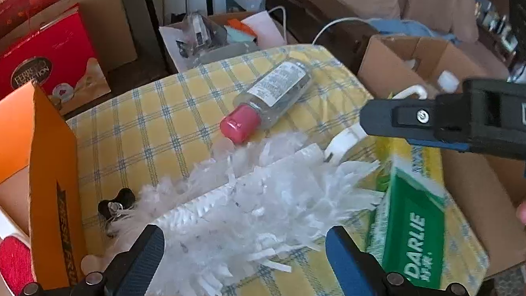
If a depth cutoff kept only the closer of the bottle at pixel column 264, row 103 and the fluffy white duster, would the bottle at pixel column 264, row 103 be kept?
No.

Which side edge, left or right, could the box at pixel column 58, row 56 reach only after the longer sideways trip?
Right.

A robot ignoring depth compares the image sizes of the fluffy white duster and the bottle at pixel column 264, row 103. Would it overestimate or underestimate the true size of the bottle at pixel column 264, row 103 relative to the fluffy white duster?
Underestimate.

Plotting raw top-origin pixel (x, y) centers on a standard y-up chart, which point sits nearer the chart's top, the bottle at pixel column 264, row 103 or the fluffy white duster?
The fluffy white duster.

